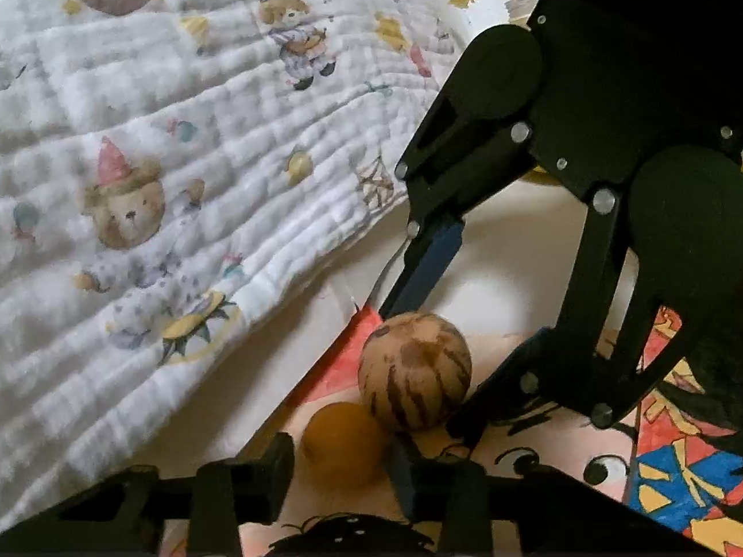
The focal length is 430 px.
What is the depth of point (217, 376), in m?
0.150
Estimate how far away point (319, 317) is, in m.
0.195
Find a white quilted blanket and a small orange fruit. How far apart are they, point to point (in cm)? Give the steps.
White quilted blanket: pixel (95, 183), depth ≈ 10.4 cm
Small orange fruit: pixel (344, 450), depth ≈ 16.0 cm
Difference in the image plane ≈ 11.6 cm
Depth difference = 16.0 − 10.4 = 5.6 cm
Total distance = √(difference in the image plane² + depth difference²) = √(11.6² + 5.6²) = 12.9 cm
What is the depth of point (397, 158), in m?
0.216
